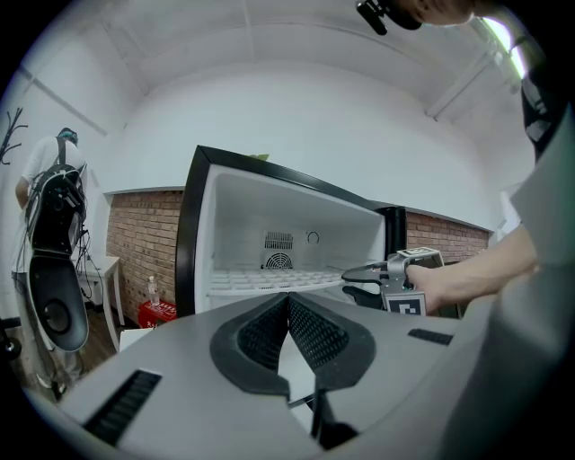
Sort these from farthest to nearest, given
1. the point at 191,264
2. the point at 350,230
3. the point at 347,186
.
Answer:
the point at 347,186 > the point at 350,230 > the point at 191,264

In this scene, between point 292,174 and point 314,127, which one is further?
point 314,127

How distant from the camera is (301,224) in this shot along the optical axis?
0.42 meters

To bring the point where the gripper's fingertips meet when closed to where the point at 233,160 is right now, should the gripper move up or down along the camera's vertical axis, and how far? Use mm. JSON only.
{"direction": "up", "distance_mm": 131}

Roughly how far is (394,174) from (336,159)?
1.571ft

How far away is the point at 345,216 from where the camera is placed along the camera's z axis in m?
0.29

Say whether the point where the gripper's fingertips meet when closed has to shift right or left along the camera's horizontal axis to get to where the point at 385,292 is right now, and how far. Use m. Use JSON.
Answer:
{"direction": "right", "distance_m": 0.128}

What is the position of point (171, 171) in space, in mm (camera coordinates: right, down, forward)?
(-850, -420, 774)

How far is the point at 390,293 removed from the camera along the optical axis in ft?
0.48

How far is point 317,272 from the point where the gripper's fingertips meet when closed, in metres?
0.26

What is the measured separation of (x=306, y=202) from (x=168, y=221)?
114.7cm

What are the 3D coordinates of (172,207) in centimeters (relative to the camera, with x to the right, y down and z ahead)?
(-88.9, -15.8, 87.1)

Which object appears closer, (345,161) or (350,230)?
(350,230)

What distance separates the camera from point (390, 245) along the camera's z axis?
280 millimetres

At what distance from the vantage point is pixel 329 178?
0.79 m

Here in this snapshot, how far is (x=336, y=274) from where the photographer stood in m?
0.33

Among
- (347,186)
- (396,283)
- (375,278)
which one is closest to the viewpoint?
(396,283)

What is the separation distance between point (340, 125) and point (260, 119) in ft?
1.95

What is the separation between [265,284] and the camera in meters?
0.21

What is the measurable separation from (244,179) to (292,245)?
28.6 centimetres

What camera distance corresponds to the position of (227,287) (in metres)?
0.18

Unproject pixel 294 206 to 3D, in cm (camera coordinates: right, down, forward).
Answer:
(1.3, -4.1, 24.6)

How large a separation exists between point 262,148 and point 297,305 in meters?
0.93

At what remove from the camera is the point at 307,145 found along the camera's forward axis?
0.81m

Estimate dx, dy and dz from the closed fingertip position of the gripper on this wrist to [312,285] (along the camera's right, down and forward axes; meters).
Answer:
(0.037, 0.048, 0.118)

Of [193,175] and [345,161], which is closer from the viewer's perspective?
[193,175]
